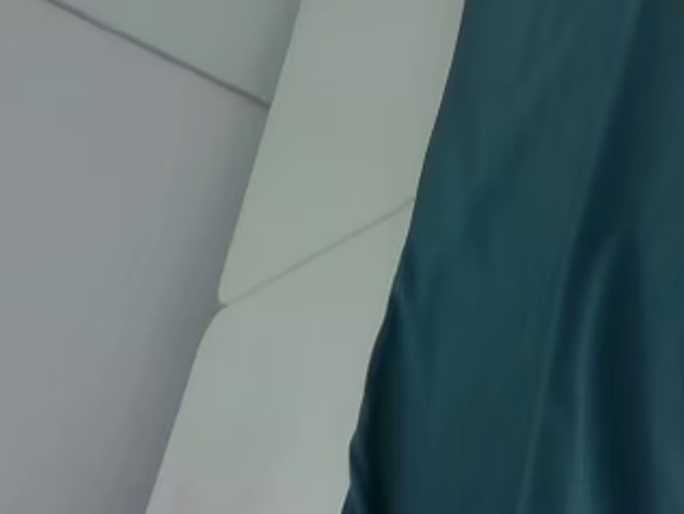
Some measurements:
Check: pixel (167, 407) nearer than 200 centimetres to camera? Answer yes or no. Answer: yes
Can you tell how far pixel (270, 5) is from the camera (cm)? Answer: roughly 107.1 centimetres
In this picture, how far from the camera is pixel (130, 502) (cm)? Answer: roughly 96.5 centimetres
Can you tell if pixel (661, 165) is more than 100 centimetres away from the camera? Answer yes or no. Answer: no
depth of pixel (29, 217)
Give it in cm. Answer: roughly 96.1 centimetres
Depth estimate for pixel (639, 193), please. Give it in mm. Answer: roughly 507 millimetres
